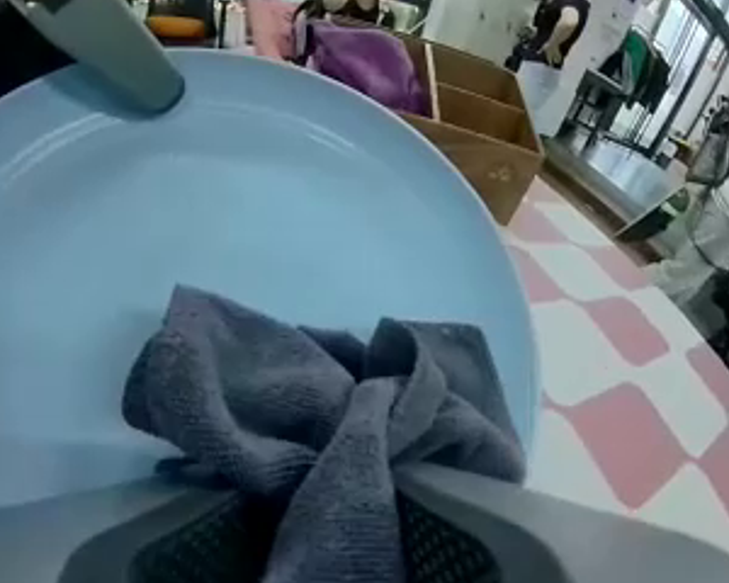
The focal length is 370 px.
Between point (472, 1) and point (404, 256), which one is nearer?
point (404, 256)

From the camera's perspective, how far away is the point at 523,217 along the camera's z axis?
0.356 m

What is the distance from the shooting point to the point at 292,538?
76 millimetres

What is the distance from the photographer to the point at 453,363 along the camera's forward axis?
0.412ft

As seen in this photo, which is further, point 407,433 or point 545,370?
point 545,370

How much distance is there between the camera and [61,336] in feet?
0.402

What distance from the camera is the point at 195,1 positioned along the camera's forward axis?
1.772m

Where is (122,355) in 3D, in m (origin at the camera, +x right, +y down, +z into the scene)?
(-0.098, 0.027, 0.131)

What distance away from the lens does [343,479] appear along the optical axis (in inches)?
3.18

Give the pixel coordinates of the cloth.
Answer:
(317, 448)

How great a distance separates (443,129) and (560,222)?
0.657 feet

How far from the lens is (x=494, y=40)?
8.035 feet

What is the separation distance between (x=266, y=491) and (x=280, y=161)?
0.148 metres

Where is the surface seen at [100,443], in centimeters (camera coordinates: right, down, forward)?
(-9.8, 5.9, 11.3)

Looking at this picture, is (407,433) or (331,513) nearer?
(331,513)

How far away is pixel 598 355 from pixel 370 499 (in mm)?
218

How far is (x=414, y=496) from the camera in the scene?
80 mm

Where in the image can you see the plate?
[42, 302]

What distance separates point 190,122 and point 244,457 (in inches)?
6.08
